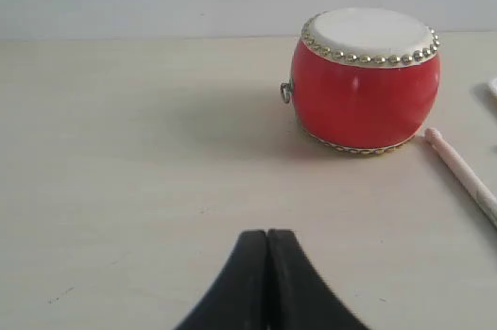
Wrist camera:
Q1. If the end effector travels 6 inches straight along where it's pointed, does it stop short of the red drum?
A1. yes

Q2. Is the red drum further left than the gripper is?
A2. no

